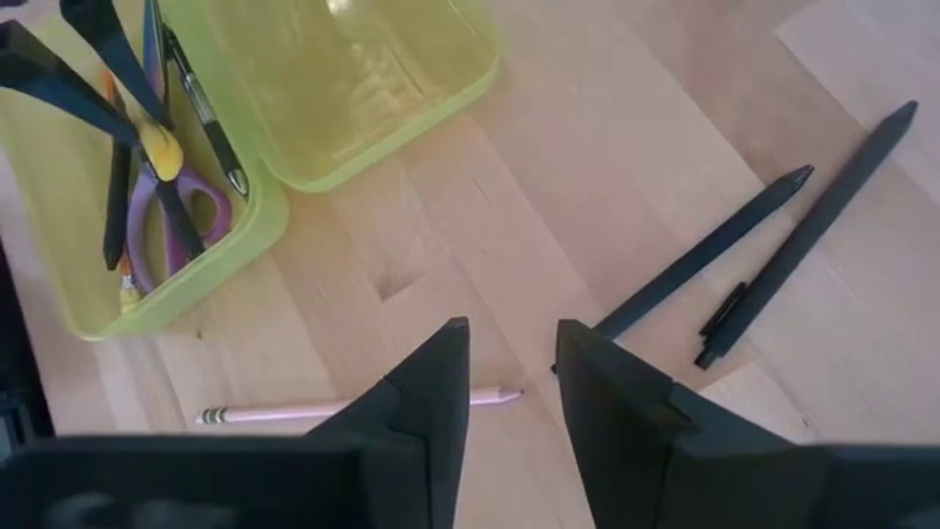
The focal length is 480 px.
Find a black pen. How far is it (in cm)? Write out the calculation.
Location: (889, 132)
Edges: (699, 365), (913, 102)
Apparent size = √((913 - 699)² + (365 - 102)²) = 339 px
Real size ≈ 14.7 cm
Depth = focal length · real size / apparent size = 480 · 14.7 / 339 = 20.8 cm
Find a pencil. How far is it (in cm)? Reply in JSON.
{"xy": [491, 396], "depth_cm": 23.0}
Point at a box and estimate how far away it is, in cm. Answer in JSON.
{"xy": [334, 75], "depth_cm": 28.8}
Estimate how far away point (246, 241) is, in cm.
25.7
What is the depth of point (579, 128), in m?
0.24
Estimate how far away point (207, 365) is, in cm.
27.6
